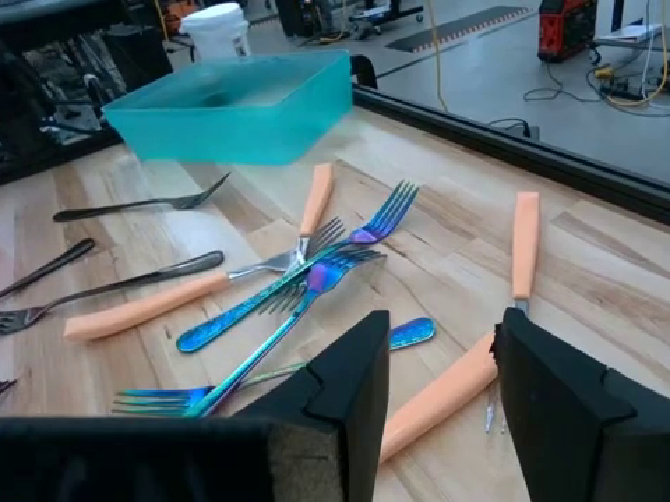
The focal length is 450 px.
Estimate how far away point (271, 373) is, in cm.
26.0
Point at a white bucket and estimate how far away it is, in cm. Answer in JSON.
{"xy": [215, 25], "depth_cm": 332.5}
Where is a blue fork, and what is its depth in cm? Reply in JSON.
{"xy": [367, 236], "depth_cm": 35.0}
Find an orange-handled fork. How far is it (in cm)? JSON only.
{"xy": [88, 326], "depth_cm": 30.2}
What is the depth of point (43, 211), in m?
0.490
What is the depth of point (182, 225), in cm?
41.7
